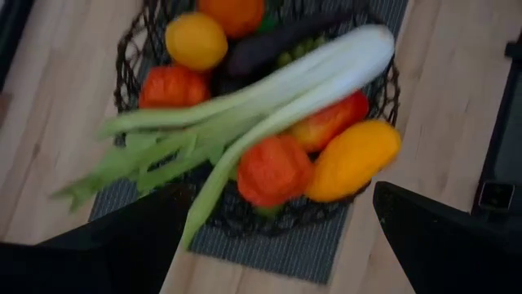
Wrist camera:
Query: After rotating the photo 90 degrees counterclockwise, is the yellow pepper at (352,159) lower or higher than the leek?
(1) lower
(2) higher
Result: 2
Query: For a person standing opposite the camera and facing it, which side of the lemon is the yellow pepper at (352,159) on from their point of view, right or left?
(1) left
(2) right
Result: 1
